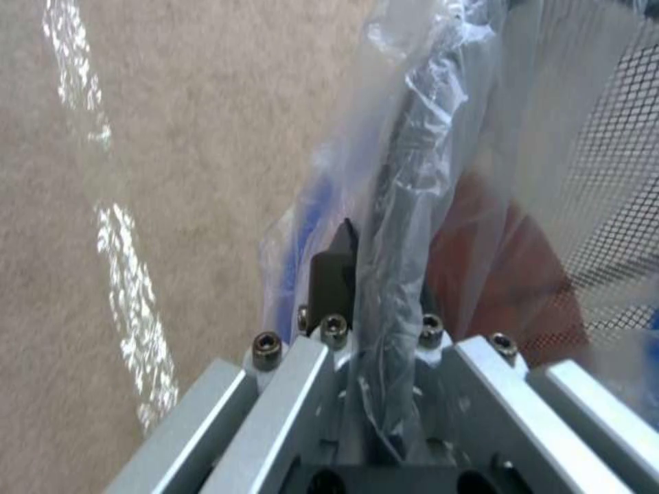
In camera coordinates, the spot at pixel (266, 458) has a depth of 61 mm.
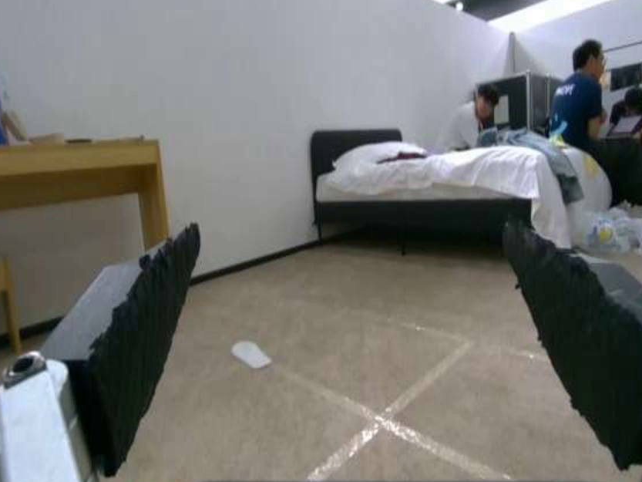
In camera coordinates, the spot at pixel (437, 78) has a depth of 4924 mm.
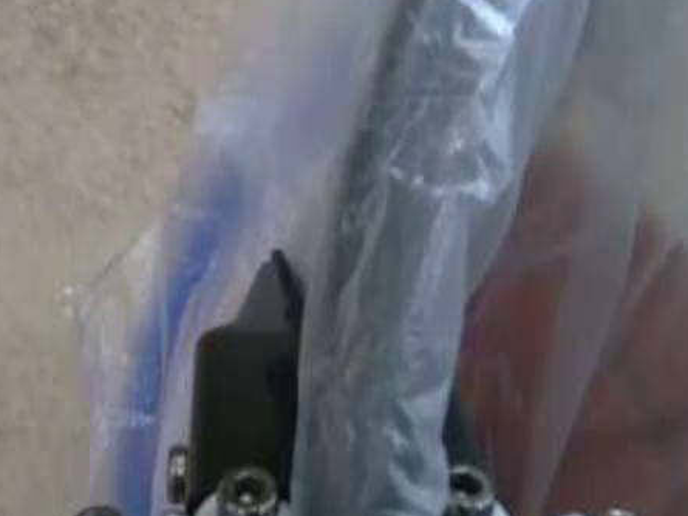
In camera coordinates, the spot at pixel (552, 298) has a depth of 199 mm.
